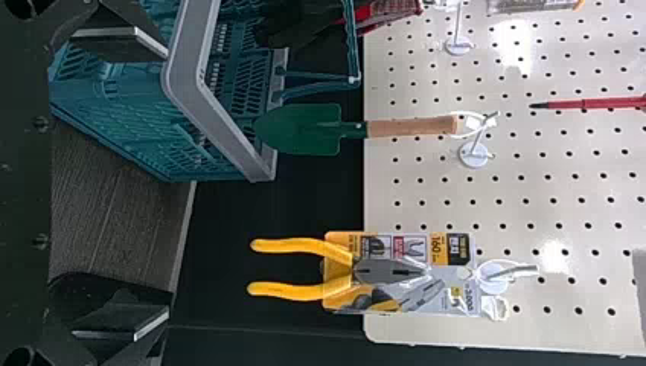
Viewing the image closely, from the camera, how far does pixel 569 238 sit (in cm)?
35.9

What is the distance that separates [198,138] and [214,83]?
0.183 m

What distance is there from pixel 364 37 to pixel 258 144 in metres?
0.245

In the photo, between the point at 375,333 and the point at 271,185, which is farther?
the point at 271,185

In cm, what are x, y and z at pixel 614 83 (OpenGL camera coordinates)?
(36.6, 12.6, -41.9)

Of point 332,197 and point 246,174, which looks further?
point 332,197

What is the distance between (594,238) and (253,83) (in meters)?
0.473

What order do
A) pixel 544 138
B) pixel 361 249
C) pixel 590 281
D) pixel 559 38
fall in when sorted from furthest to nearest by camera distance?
pixel 559 38 > pixel 544 138 > pixel 590 281 > pixel 361 249

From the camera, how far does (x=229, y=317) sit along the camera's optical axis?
435 millimetres

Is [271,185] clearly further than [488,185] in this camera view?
Yes

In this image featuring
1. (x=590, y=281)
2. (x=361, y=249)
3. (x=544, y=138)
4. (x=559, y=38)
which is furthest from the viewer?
(x=559, y=38)

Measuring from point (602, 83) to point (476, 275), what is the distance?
1.092 feet

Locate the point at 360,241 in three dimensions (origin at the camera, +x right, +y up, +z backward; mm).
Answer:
(30, -57, -314)

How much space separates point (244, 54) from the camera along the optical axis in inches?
20.08

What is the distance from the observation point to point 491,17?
493mm

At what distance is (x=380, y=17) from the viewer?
39.5 centimetres

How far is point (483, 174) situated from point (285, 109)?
25.1 centimetres

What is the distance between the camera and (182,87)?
0.251 metres

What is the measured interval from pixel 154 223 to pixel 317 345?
26.0cm

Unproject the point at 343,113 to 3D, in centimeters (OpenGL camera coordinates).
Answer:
(2.3, 10.3, -50.2)

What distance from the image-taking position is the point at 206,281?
0.460 metres

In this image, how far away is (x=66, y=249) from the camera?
0.314 metres

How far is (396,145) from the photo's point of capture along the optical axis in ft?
1.435
